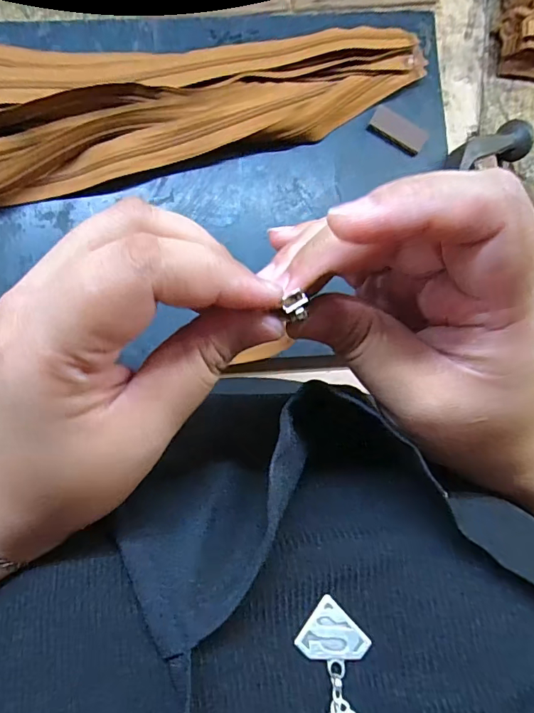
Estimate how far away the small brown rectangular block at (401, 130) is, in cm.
38.5
